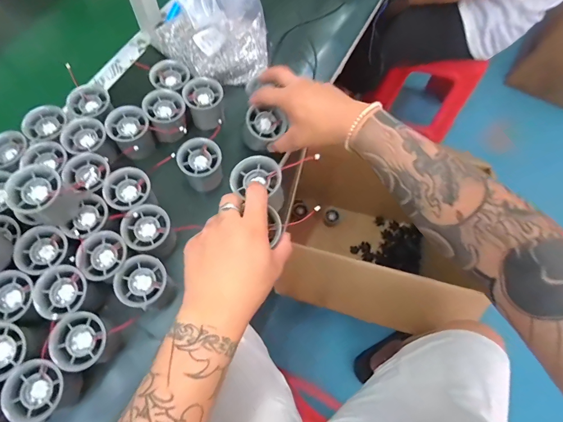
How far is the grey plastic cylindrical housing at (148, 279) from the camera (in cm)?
41.2
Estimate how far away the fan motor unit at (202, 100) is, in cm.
51.6
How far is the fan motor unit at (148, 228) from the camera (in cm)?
42.5
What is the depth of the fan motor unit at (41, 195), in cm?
39.2
